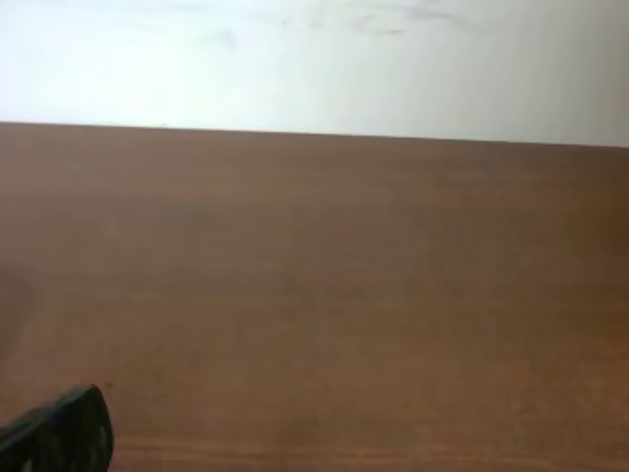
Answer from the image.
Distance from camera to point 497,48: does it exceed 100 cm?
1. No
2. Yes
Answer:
1. No
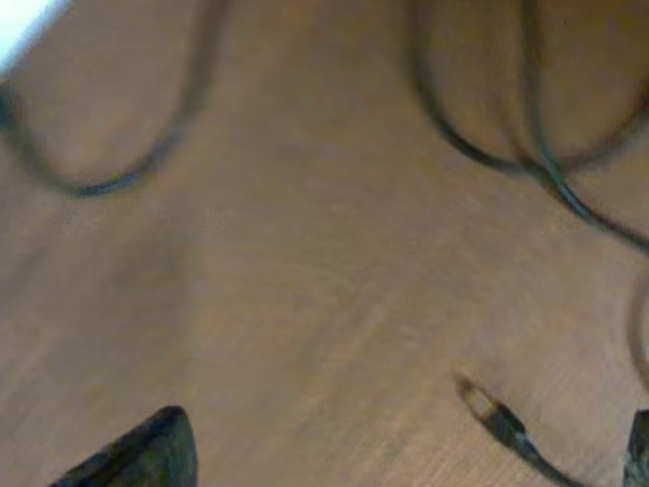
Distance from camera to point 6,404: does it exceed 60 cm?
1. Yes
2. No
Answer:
2. No
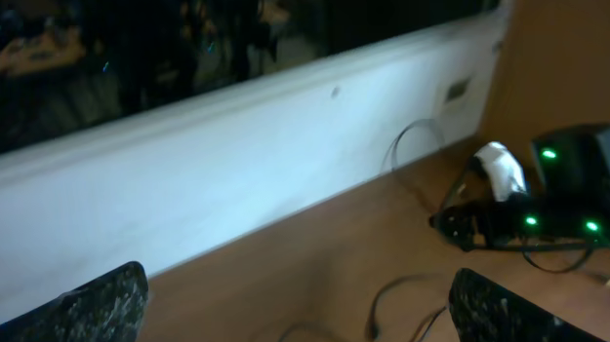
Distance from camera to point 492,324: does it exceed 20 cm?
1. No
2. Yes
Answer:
1. No
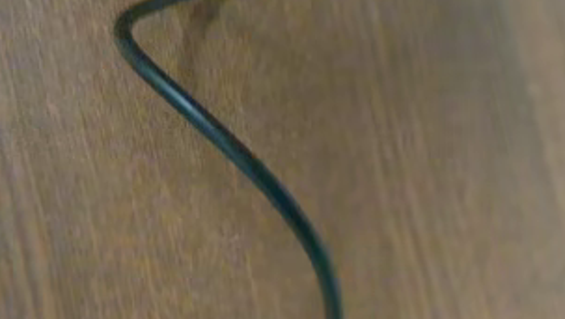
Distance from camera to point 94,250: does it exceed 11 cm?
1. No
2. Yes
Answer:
2. Yes
